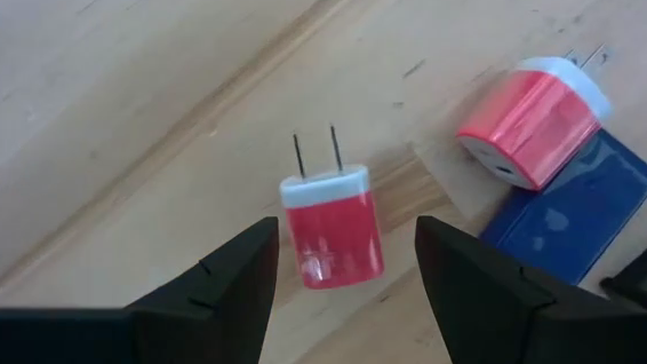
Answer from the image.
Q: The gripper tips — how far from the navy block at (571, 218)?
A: About 7.6 centimeters.
